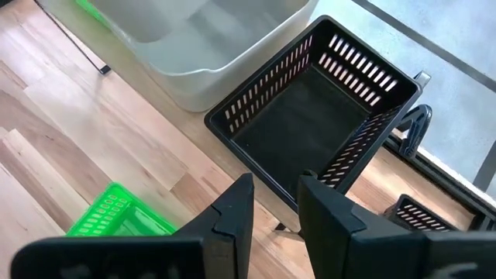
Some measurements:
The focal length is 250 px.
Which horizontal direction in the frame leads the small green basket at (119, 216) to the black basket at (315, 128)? right
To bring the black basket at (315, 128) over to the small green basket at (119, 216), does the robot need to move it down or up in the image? down
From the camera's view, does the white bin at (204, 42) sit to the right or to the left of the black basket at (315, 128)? left
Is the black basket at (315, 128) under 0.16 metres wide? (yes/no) yes
